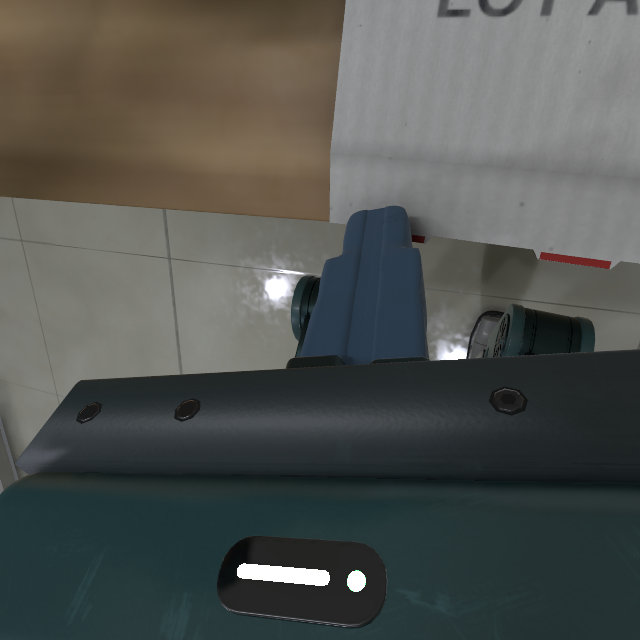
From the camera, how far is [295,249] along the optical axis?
1.084 meters

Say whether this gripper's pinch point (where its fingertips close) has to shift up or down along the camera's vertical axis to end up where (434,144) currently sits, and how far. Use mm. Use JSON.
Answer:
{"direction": "up", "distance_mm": 30}

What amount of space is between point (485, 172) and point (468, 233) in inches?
0.81

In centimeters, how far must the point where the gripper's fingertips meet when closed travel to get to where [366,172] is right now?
2.5

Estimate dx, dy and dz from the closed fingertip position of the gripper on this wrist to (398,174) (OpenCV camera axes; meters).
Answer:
(0.007, -0.022, 0.002)

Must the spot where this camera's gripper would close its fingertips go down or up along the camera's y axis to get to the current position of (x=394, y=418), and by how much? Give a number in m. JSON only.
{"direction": "down", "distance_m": 0.045}

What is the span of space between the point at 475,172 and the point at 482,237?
2.2 cm

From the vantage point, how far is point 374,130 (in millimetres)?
149

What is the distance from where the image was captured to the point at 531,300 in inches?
36.85

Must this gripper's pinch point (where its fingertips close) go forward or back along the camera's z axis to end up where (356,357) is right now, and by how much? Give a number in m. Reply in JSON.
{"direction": "back", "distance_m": 0.059}

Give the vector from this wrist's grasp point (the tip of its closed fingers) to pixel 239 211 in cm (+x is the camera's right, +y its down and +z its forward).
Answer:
(-6.4, -2.7, 7.2)

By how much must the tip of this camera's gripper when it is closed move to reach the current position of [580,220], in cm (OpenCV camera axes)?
(6.3, -0.2, -1.3)

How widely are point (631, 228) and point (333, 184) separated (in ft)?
0.328

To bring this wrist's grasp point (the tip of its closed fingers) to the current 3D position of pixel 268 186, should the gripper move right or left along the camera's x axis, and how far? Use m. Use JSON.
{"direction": "left", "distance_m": 0.048}

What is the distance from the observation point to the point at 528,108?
0.132 meters

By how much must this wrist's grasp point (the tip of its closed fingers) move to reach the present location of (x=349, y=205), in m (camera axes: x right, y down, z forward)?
(-0.011, -0.013, 0.010)

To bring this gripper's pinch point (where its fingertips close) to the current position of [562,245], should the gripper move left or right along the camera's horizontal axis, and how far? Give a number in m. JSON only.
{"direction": "right", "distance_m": 0.059}

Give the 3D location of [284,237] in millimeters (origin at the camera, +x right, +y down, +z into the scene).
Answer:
(-93, -216, 1083)

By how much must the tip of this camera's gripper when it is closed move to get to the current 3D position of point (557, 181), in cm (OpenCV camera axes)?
(5.5, -1.4, -1.3)

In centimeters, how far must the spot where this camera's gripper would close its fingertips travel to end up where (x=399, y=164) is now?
2.6
